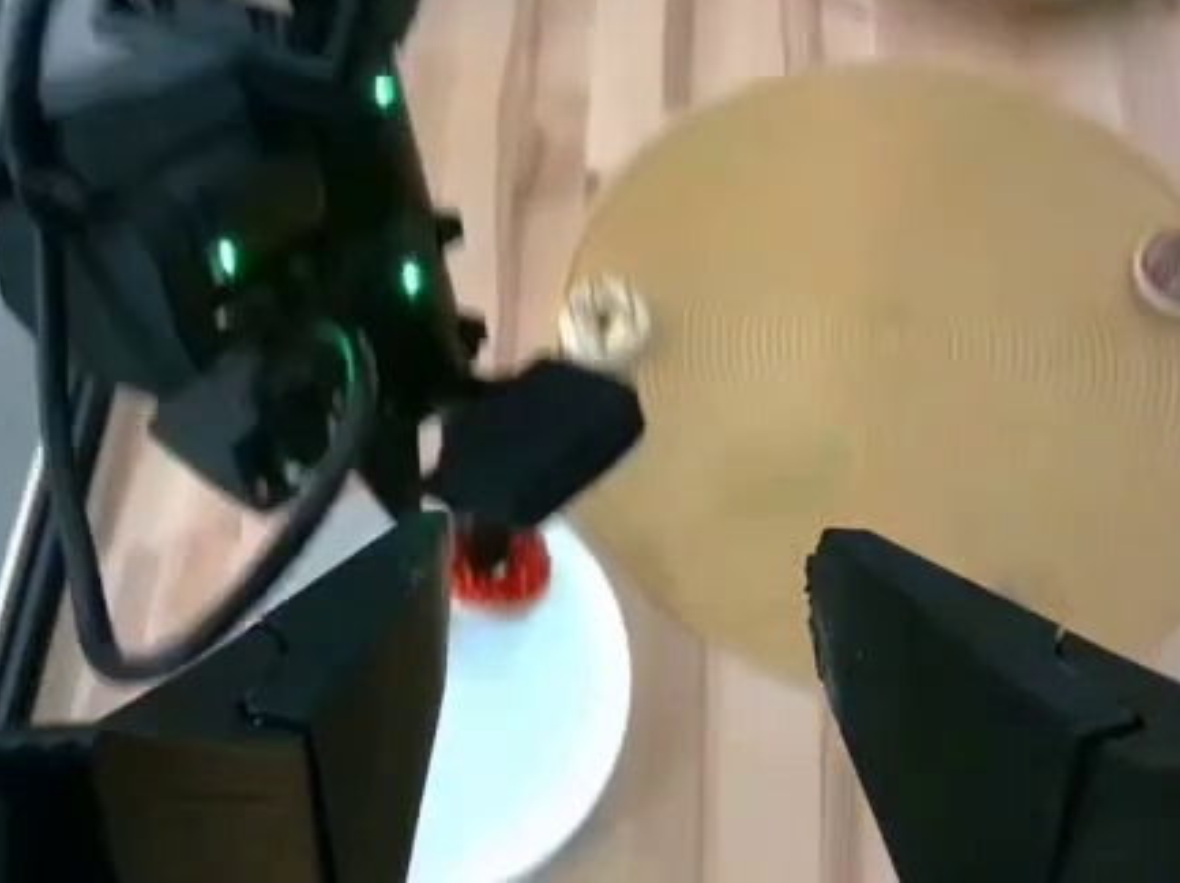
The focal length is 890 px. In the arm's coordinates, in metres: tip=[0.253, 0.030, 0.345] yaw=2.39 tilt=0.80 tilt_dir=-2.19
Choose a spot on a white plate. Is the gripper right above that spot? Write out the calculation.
White plate: at (535, 701)
Where the gripper would land: (677, 749)
Offset right in the image ≈ -0.067 m
Offset up in the image ≈ 0.022 m
Image right, in the arm's axes = (cos(yaw), sin(yaw)) = (cos(2.39), sin(2.39)) = (-0.731, 0.683)
Image up, in the arm's axes = (-sin(yaw), cos(yaw)) = (-0.683, -0.731)
Move = offset right × image right + offset up × image up = -0.067 × (-0.731, 0.683) + 0.022 × (-0.683, -0.731) = (0.034, -0.062) m
Target = tip + move = (0.253, 0.030) + (0.034, -0.062) = (0.287, -0.032) m
Length of the move = √(0.034² + (-0.062)²) = 0.071 m
Lined up (within 0.02 m)? 0.071 ≥ 0.02, so no
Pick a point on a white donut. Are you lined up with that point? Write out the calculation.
White donut: at (600, 322)
Where the gripper would land: (677, 749)
Offset right in the image ≈ -0.028 m
Offset up in the image ≈ 0.215 m
Image right, in the arm's axes = (cos(yaw), sin(yaw)) = (cos(2.39), sin(2.39)) = (-0.731, 0.683)
Image up, in the arm's axes = (-sin(yaw), cos(yaw)) = (-0.683, -0.731)
Move = offset right × image right + offset up × image up = -0.028 × (-0.731, 0.683) + 0.215 × (-0.683, -0.731) = (-0.126, -0.176) m
Target = tip + move = (0.253, 0.030) + (-0.126, -0.176) = (0.127, -0.146) m
Length of the move = √((-0.126)² + (-0.176)²) = 0.216 m
Lined up (within 0.02 m)? 0.216 ≥ 0.02, so no
